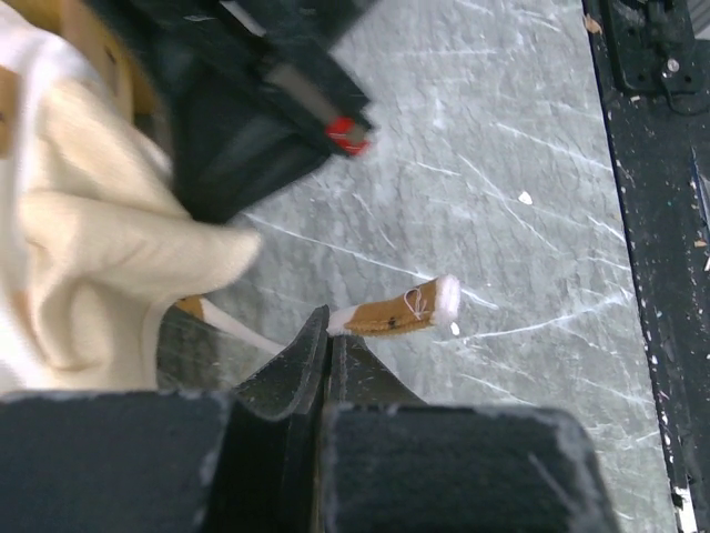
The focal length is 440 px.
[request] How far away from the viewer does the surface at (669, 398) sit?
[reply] It's about 287 millimetres away.
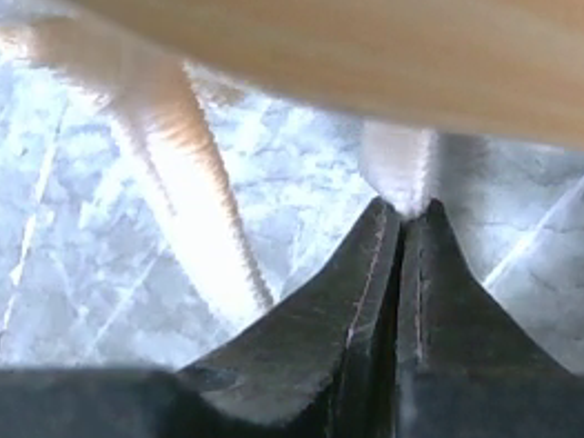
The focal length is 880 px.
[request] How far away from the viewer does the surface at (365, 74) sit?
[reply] It's about 45 millimetres away.
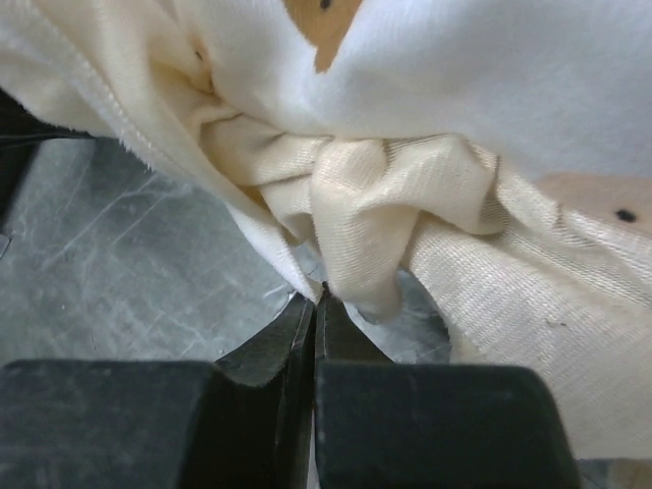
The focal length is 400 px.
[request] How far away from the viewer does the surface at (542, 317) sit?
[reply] It's about 80 millimetres away.
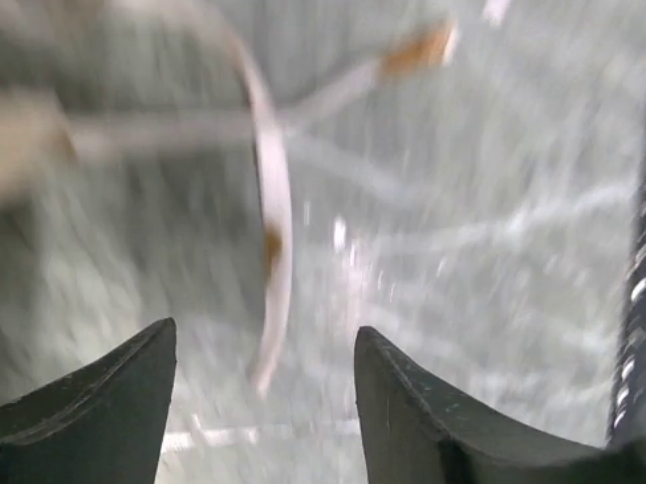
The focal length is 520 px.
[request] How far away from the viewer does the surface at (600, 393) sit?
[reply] It's about 246 millimetres away.
